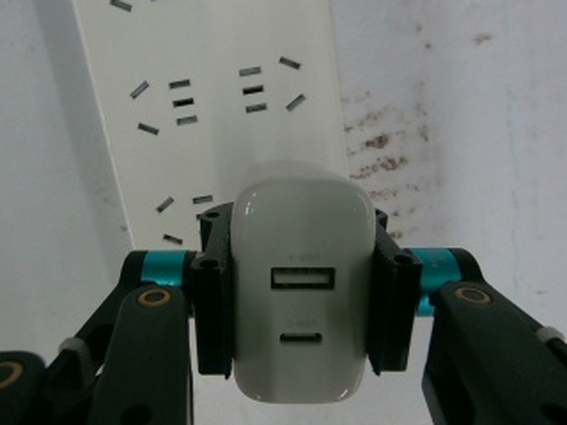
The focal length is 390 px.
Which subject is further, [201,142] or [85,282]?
[85,282]

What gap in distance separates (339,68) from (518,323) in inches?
5.01

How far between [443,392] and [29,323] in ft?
0.601

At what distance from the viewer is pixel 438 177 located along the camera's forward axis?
181 millimetres

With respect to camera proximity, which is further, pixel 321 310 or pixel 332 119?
pixel 332 119

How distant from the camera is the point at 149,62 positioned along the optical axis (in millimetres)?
130

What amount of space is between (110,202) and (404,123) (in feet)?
0.442

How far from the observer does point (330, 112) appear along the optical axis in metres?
0.141

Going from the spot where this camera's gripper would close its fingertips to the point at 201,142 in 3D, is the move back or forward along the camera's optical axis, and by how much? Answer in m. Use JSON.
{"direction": "forward", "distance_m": 0.025}

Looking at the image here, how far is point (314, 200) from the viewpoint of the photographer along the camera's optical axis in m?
0.081

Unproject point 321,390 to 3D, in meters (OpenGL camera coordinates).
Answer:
(0.009, -0.041, -0.089)

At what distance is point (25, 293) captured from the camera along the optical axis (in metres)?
0.171

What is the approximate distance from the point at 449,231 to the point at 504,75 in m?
0.071

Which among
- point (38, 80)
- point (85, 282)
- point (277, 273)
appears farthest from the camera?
point (85, 282)

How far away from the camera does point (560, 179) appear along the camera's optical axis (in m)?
0.187

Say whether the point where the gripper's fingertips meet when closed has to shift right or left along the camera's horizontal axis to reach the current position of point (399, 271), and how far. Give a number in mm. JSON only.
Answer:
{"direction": "right", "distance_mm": 24}

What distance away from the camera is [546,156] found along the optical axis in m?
0.184

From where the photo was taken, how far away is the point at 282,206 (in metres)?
0.081

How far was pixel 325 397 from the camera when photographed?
9.0 cm

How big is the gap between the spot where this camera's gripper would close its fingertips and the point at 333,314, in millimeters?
33

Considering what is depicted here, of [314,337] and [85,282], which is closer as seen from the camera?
[314,337]

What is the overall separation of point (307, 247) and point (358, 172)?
10.0 centimetres

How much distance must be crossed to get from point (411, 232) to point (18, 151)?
0.590ft

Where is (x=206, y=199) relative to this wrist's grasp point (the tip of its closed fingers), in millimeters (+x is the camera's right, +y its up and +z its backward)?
(-28, 11, -30)

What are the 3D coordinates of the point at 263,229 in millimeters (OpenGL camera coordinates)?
(-4, -4, -82)

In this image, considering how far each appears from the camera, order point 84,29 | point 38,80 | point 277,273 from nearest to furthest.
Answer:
1. point 277,273
2. point 84,29
3. point 38,80

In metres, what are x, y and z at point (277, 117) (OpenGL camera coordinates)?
(-0.002, 0.034, -0.139)
